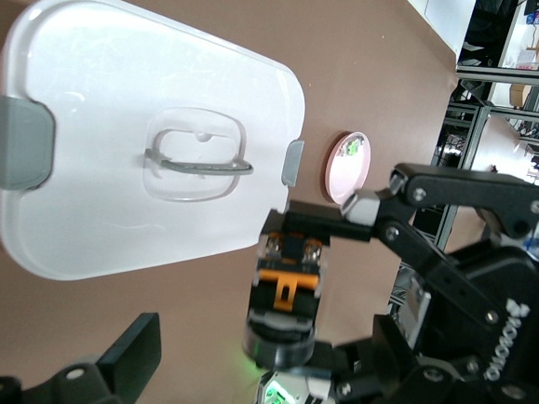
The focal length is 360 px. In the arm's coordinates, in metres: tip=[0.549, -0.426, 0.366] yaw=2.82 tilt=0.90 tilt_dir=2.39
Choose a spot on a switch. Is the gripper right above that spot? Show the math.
Switch: pixel (284, 291)
Where the gripper would land: (266, 334)
Gap right in the image ~ 0.006 m
Gap up in the image ~ 0.024 m
Image right, in the arm's axes = (cos(yaw), sin(yaw)) = (cos(2.82), sin(2.82)) = (-0.949, 0.316)
Image up, in the arm's axes = (-sin(yaw), cos(yaw)) = (-0.316, -0.949)
Move = gap right * image right + gap up * image up = 0.006 * (-0.949, 0.316) + 0.024 * (-0.316, -0.949) = (-0.013, -0.021) m
New position = tip + move = (0.549, -0.426) + (-0.013, -0.021) = (0.536, -0.447) m
Distance to move = sqrt((-0.013)**2 + (-0.021)**2) = 0.025 m
Lined up (within 0.02 m)? 0.025 >= 0.02, so no
